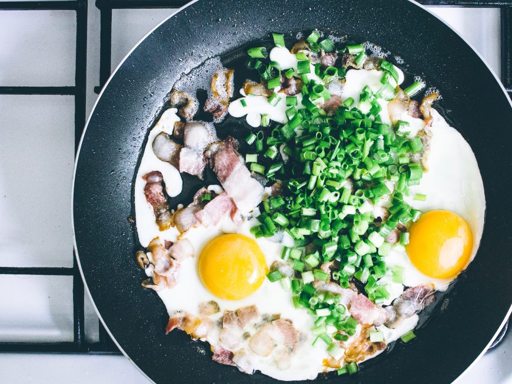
Input: Find the distance between the cooked bacon piece at (234, 175) and the egg yolk at (232, 267). (Unit: cm) Number only.
Output: 5.3
Input: is the cooked bacon piece at (234, 175) closer than 50 cm to the camera
Output: Yes
Input: Guess how far the egg yolk at (232, 267) is from the lens. (Unit: cm) Number only.
Output: 29.5
Input: Where along the depth axis is pixel (334, 272), counting from the camera (cm)? Number only.
Output: 30.6
Input: How distant is pixel (284, 70) from pixel (334, 272) (cm)? Number only.
Output: 12.4
Input: Does pixel (284, 70) sit beyond the 80 cm mark from the camera?
Output: No
Input: So how far away from us is pixel (123, 227) in this picture (cm)? Number only.
Output: 31.3
Input: I'd like to know the distance between pixel (123, 227) and pixel (118, 178). (Unit: cm) Number only.
Output: 3.0
